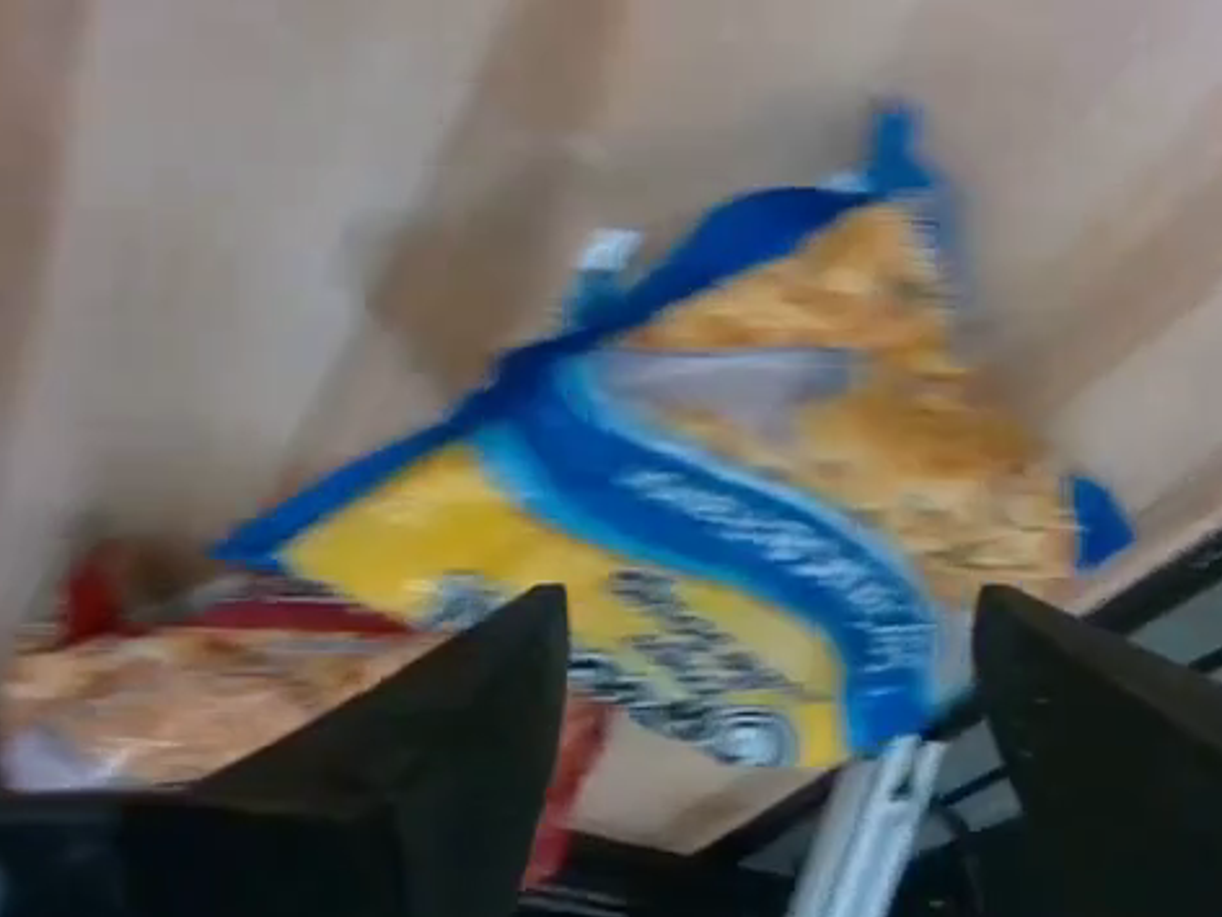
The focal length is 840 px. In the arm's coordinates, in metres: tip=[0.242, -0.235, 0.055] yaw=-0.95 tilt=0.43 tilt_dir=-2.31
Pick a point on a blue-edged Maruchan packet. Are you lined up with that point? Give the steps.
Blue-edged Maruchan packet: at (739, 462)
Where the gripper would land: (752, 496)
Error right in the image ≈ -0.003 m
Error up in the image ≈ 0.007 m
Image right, in the arm's axes = (cos(yaw), sin(yaw)) = (cos(-0.95), sin(-0.95)) = (0.582, -0.813)
Image up, in the arm's axes = (-sin(yaw), cos(yaw)) = (0.813, 0.582)
Move = error right · image right + error up · image up = -0.003 · (0.582, -0.813) + 0.007 · (0.813, 0.582) = (0.004, 0.007) m
Target = tip + move = (0.242, -0.235) + (0.004, 0.007) = (0.246, -0.228) m
Distance to move = √(0.004² + 0.007²) = 0.008 m
Lined up (within 0.02 m)? 0.008 < 0.02, so yes
